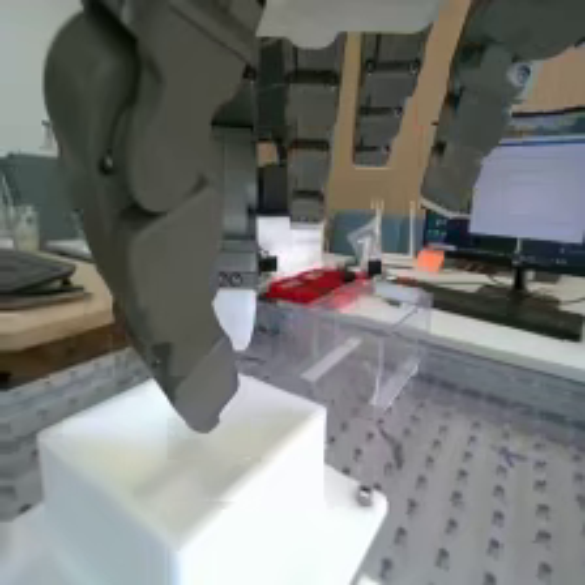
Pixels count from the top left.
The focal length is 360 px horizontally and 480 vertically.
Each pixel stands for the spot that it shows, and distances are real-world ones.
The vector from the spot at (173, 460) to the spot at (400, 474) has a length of 17.3 cm.
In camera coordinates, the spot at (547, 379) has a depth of 40.5 cm.
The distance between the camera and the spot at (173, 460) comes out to 17.0 cm.
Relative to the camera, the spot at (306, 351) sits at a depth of 37.3 cm.
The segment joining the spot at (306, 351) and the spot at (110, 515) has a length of 24.0 cm.
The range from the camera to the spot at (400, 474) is 26.7 cm.
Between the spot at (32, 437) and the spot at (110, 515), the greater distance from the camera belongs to the spot at (32, 437).
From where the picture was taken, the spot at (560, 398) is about 38.1 cm away.
